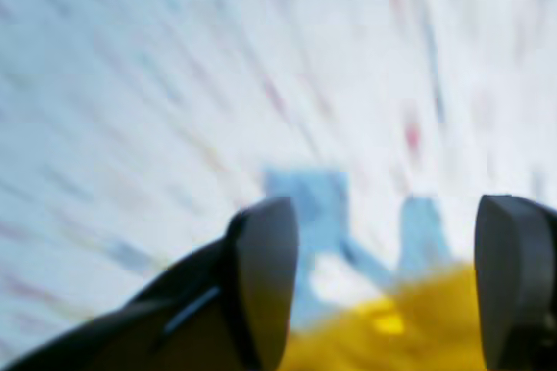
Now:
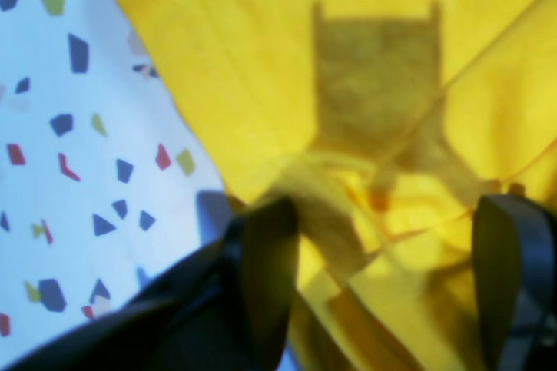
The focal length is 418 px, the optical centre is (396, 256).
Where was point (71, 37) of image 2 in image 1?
hidden
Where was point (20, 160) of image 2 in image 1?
hidden
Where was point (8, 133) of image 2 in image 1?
hidden
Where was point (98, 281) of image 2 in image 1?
out of view
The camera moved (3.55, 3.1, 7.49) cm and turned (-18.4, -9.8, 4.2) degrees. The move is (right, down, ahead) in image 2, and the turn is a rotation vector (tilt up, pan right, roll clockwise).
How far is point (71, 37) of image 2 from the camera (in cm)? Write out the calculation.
In image 1: hidden, so can't triangulate
Depth by eye: about 13.7 cm
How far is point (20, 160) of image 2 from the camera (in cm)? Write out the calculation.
In image 1: hidden, so can't triangulate
Depth by eye: about 15.5 cm
